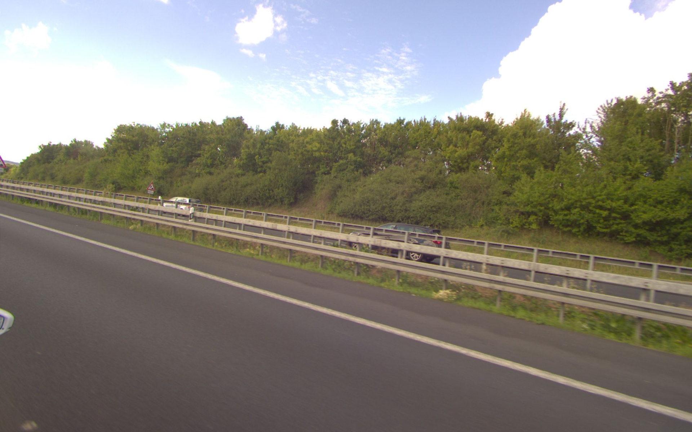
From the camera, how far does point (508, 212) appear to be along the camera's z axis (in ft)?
94.1

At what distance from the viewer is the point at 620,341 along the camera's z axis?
6770 millimetres

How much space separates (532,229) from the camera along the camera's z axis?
2803cm

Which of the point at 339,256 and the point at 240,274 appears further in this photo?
the point at 339,256

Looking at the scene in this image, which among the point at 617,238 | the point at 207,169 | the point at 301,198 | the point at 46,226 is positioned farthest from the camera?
the point at 207,169

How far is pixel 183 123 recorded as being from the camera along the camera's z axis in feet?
206

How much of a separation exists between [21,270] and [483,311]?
874 cm

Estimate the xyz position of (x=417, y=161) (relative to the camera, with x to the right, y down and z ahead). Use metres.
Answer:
(7.05, -6.29, 35.92)

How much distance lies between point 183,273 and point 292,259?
241 inches

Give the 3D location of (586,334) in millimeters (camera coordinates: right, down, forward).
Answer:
(4590, 2013, 6835)

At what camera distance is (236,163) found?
152ft

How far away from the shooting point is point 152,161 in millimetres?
55776

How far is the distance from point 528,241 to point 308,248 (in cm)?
2150

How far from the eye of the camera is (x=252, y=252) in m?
12.7

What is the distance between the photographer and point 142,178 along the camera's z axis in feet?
181

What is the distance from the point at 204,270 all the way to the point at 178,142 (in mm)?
54606

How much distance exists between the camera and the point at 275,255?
40.8ft

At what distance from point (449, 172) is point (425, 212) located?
10.0m

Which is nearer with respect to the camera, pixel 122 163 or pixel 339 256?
pixel 339 256

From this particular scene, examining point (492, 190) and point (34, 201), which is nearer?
point (34, 201)

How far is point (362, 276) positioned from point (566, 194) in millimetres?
21781

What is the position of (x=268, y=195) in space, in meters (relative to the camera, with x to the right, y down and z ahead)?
(-9.15, -3.34, 41.29)

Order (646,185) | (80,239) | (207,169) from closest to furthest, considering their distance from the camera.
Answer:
(80,239)
(646,185)
(207,169)
